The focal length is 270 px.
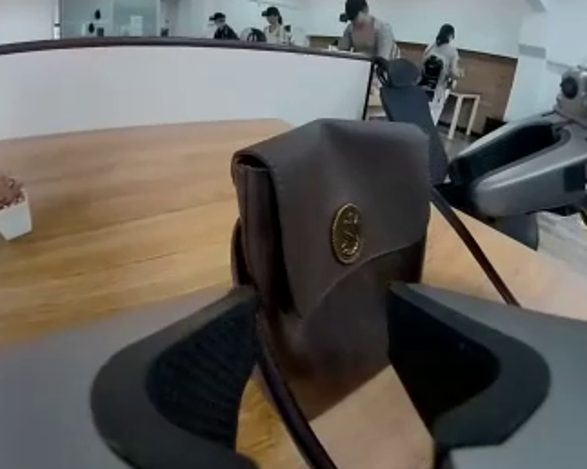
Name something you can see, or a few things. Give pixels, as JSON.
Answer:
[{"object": "round gold emblem", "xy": [344, 235]}]

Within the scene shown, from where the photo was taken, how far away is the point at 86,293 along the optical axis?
272mm

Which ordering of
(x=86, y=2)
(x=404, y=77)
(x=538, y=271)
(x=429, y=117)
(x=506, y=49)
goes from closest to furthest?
(x=538, y=271) < (x=404, y=77) < (x=429, y=117) < (x=506, y=49) < (x=86, y=2)

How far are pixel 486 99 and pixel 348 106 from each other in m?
3.936

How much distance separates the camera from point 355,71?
98.6 cm

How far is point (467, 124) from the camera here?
147.04 inches

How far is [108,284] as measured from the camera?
0.288 m

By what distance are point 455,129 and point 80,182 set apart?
481.5cm

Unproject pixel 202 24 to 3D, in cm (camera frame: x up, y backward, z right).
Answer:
(453.2, -484.8, -221.6)

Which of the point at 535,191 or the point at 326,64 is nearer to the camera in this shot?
the point at 535,191

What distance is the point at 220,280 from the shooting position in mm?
316

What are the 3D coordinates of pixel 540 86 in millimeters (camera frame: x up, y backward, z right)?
(1824, -2543, 3474)

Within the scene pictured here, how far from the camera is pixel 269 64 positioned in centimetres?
79.2

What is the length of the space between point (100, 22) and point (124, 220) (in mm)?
7690

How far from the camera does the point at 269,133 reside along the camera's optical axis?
0.756m

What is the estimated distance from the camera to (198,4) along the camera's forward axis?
453.7cm

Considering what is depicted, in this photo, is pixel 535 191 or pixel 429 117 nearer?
pixel 535 191

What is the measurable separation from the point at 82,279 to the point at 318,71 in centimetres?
96.5
